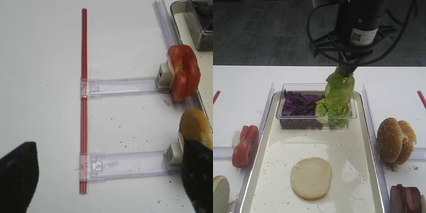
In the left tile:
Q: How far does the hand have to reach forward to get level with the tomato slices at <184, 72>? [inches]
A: Looks like 9.0 inches.
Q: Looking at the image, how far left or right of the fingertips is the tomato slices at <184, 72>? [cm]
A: Should be 11.1 centimeters to the right.
